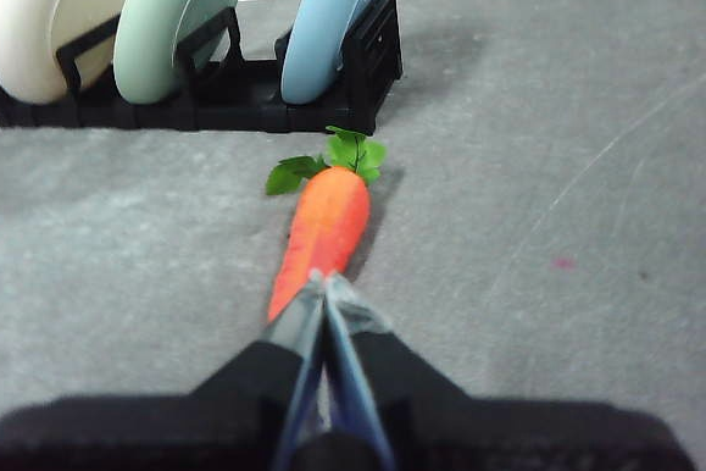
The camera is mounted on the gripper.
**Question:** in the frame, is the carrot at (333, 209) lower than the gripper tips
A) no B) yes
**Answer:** A

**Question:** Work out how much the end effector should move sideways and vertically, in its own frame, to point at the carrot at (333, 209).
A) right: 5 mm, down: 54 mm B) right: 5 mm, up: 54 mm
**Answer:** A

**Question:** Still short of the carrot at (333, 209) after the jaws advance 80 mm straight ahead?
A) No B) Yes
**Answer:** B

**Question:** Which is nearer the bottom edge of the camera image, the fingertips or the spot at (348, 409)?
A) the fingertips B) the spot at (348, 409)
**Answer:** B

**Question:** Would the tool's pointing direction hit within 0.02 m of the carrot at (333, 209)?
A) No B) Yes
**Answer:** A

